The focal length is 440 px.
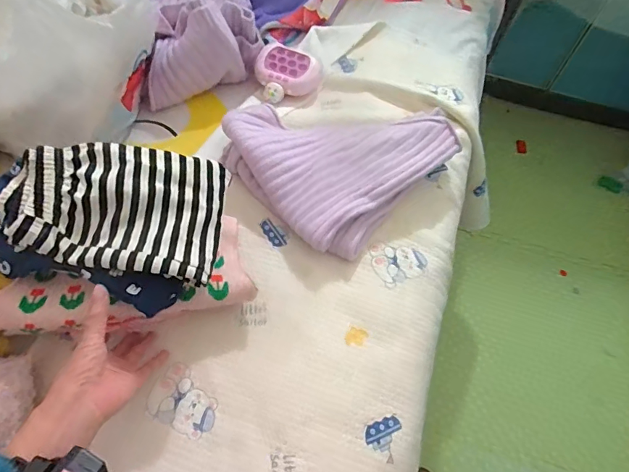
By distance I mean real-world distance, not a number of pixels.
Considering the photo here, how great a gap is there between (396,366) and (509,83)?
1.169 metres

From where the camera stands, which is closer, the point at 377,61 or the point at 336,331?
the point at 336,331

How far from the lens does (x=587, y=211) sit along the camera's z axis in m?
1.274

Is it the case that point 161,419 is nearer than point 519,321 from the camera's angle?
Yes

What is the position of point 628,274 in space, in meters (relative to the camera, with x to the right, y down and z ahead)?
(0.824, 0.102, 1.163)

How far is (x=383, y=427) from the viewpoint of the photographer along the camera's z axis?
1.771ft

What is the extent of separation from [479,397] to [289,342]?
2.254ft

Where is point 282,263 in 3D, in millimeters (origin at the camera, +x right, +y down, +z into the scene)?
(-45, 39, 612)

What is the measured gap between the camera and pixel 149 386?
0.518 metres

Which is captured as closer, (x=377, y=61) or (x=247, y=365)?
(x=247, y=365)

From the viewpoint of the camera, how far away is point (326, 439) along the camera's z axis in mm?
519

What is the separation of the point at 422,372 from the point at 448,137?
350 millimetres

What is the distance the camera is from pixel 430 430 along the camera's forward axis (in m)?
1.019

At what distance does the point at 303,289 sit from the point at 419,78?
48.8 cm

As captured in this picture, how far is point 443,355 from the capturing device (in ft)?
3.567

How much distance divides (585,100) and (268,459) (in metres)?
1.369

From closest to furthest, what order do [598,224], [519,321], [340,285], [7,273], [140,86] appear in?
[7,273] < [340,285] < [140,86] < [519,321] < [598,224]

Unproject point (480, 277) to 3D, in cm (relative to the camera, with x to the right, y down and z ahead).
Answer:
(43.5, 10.9, 115.7)

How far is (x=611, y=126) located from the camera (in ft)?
4.427

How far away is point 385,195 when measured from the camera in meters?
0.635

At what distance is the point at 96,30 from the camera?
0.550m

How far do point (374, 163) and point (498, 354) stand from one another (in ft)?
2.265

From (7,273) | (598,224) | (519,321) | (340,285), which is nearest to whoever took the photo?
(7,273)
